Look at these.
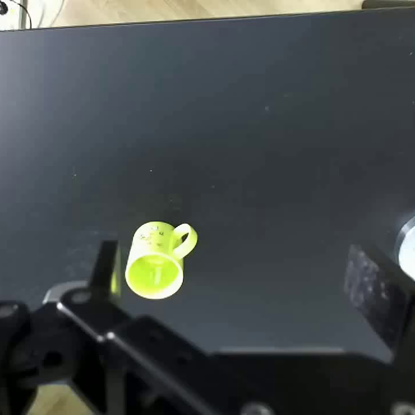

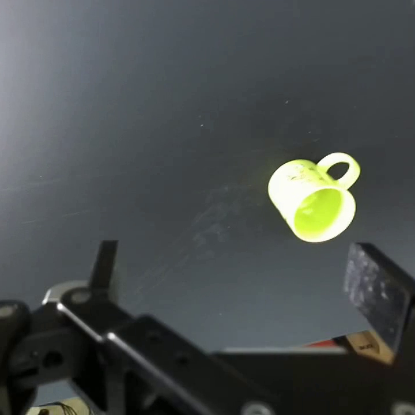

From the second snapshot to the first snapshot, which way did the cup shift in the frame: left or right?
left
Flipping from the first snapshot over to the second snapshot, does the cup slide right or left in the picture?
right
